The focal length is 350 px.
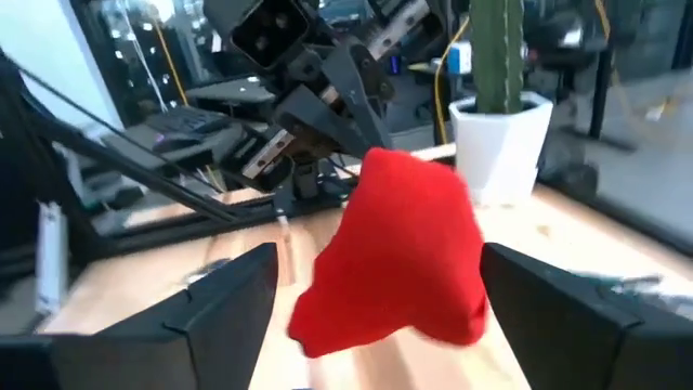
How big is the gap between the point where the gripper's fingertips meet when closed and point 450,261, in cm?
5.2

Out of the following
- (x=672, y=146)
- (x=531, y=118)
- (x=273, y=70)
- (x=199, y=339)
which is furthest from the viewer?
(x=672, y=146)

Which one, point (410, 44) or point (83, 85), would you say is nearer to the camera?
point (410, 44)

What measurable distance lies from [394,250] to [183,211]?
59.3cm

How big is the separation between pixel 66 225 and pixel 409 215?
576 millimetres

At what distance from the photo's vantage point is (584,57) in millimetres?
2376

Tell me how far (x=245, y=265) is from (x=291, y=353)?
11.29 inches

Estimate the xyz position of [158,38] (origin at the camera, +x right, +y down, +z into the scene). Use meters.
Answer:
(-1.704, -1.364, 3.030)

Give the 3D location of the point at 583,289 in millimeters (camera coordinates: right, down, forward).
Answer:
(48, 20, 72)

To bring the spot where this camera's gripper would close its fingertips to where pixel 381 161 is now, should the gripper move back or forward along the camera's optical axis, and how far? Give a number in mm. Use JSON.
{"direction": "forward", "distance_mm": 64}

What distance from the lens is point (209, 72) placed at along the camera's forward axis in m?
3.24

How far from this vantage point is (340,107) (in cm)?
24.4

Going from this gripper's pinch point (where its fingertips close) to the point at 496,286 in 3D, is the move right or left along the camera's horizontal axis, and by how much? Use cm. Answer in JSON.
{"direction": "right", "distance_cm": 2.9}

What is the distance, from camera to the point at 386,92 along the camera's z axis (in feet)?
0.80

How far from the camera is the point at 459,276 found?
14.8 cm

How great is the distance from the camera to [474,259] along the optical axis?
0.505 ft

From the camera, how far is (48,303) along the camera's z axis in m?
0.46

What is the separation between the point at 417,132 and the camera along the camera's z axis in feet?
12.06

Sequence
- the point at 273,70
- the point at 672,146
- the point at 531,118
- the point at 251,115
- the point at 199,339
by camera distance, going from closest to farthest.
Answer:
the point at 199,339, the point at 273,70, the point at 531,118, the point at 251,115, the point at 672,146

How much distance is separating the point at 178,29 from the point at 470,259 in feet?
11.88

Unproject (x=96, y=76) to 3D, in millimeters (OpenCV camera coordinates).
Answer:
(-2190, -1007, 2952)

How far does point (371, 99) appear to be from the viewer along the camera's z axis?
24.1 cm

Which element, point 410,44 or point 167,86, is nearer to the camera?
point 410,44

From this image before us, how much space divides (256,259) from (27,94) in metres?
0.57

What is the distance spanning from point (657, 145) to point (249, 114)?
3021mm

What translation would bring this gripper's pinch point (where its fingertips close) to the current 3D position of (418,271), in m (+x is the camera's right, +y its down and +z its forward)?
(0.018, 0.015, 0.043)

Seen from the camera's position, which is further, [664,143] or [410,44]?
[664,143]
